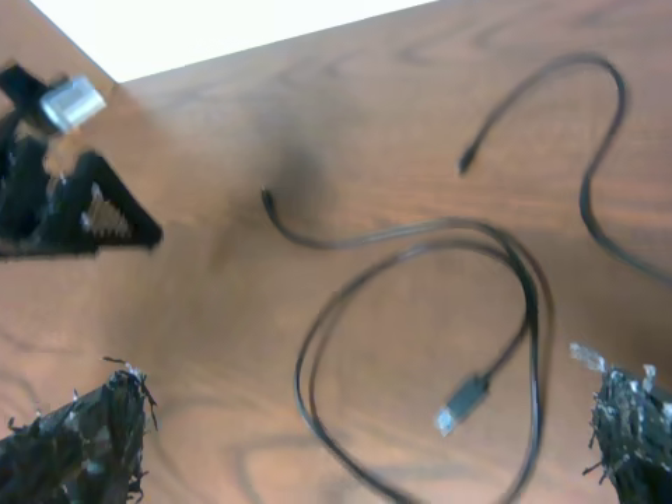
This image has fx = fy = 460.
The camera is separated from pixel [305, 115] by 0.567m.
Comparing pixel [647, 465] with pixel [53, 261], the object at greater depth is pixel [53, 261].
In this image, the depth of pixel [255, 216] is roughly 0.513m.
